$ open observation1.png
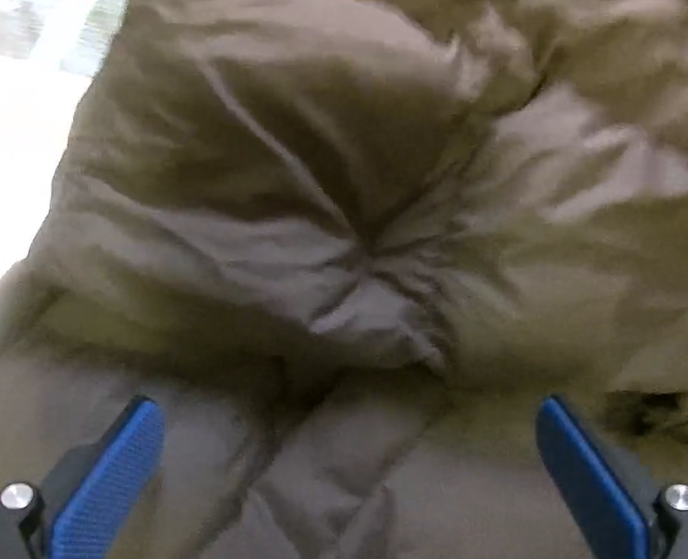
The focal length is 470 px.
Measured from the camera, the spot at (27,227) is 166mm away.
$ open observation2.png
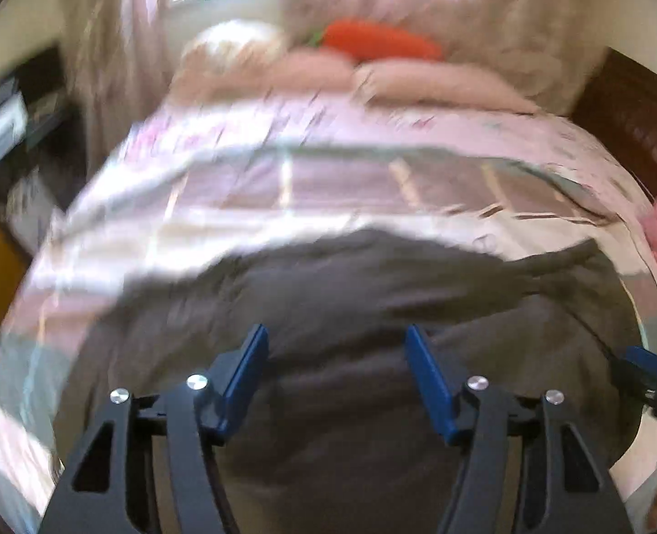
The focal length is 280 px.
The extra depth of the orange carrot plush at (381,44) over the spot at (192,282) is 626mm.
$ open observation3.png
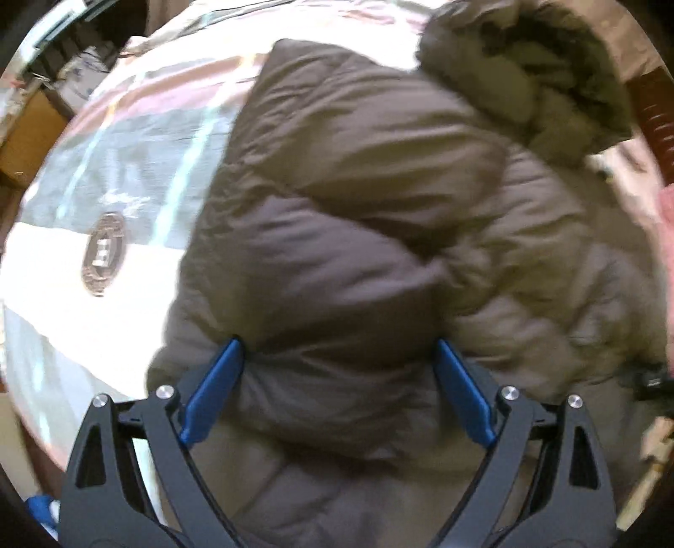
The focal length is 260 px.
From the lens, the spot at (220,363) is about 90mm away.
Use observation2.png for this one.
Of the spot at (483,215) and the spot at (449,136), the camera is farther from the spot at (449,136).
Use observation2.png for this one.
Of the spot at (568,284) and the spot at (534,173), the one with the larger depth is the spot at (534,173).
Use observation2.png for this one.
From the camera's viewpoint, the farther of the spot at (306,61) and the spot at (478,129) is the spot at (306,61).
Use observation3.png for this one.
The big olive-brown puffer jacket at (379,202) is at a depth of 105mm.
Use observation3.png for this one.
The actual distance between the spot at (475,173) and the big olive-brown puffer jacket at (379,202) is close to 48mm.
